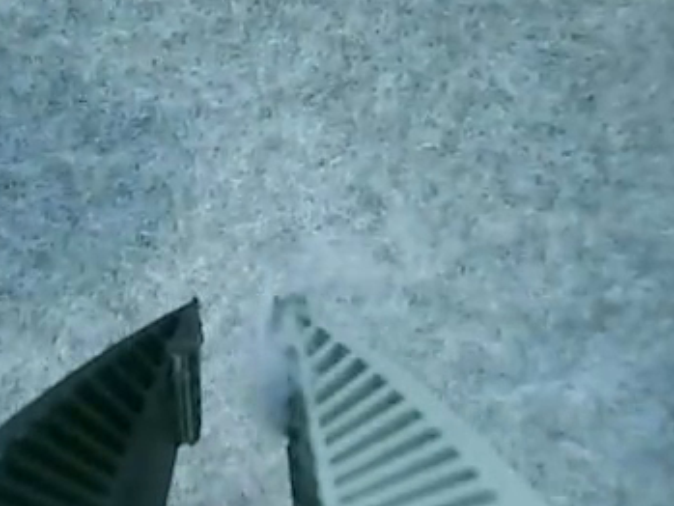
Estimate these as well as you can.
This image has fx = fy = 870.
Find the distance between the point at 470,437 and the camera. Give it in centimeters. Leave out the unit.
10.2
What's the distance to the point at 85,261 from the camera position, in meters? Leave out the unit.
0.158
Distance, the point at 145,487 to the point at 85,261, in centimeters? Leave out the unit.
6.2
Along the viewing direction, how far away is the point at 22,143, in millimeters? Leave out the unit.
156
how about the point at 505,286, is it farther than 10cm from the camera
yes
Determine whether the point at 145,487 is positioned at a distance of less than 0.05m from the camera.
no
